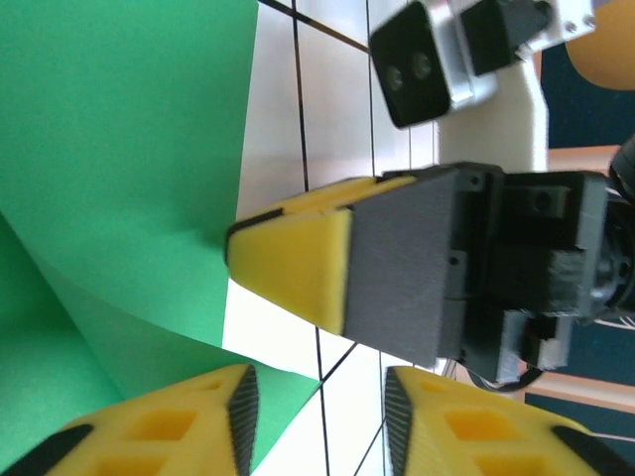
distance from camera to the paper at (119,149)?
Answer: 11.3 cm
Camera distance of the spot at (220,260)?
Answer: 15.2 cm
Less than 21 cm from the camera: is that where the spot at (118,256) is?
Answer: yes
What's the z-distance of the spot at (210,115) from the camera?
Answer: 14.4 cm
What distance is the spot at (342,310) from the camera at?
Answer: 10.6 cm
